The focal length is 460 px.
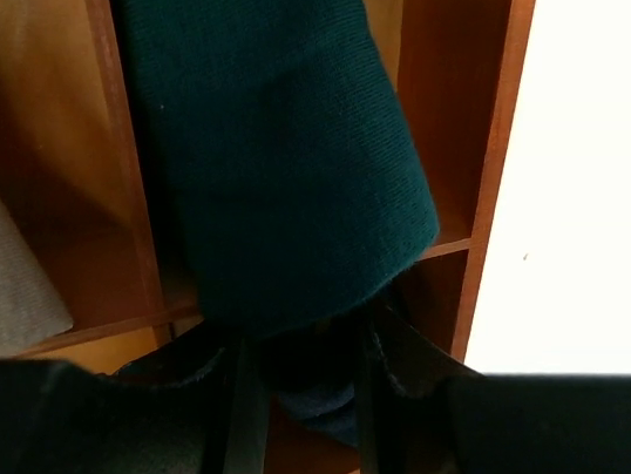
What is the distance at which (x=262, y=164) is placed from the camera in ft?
0.290

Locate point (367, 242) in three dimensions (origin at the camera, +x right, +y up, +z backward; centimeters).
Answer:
(1.0, -0.1, -8.9)

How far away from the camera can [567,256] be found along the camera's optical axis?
215 mm

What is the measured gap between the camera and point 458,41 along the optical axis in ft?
0.356

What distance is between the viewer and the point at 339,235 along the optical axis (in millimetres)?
89

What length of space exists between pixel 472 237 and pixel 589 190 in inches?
4.75

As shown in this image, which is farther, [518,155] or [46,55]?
[518,155]

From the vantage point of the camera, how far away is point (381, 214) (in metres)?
0.089

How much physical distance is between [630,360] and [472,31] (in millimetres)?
292

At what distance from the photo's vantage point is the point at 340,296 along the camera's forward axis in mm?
92

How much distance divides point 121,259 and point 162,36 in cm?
5.9

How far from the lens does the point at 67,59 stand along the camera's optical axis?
10.4cm

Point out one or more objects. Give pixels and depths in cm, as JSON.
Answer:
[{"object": "tray", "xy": [494, 119], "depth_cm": 10.3}]

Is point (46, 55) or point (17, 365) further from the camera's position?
point (46, 55)

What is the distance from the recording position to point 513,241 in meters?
0.195

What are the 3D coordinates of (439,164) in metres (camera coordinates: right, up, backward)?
(0.034, 0.020, -0.123)

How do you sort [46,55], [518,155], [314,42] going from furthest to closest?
[518,155]
[46,55]
[314,42]
